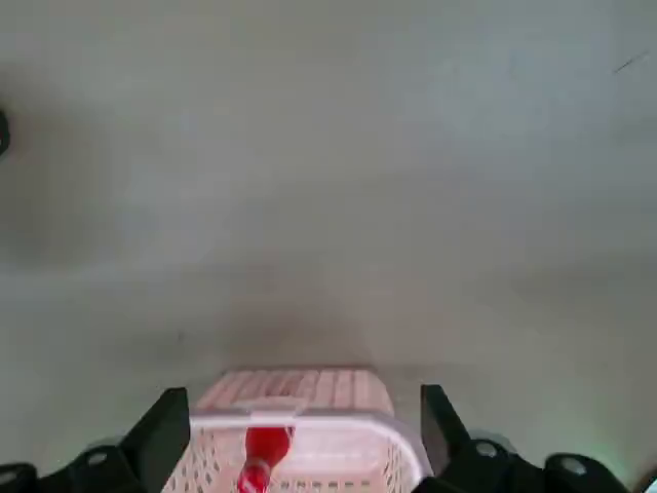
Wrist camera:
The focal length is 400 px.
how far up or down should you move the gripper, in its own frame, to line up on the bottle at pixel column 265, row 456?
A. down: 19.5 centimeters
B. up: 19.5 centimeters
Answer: A
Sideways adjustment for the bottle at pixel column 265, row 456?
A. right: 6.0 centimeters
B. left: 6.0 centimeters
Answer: B
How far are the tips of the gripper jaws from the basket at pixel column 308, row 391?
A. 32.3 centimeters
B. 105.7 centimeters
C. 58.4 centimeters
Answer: A
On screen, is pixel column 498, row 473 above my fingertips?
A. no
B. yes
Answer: A
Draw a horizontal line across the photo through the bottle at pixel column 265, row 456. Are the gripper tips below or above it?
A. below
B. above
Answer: B
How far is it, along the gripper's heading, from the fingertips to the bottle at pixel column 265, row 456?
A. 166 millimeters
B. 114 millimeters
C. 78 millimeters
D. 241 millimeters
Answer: D
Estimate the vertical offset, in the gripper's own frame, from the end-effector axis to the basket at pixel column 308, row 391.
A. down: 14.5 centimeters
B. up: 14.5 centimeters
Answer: A
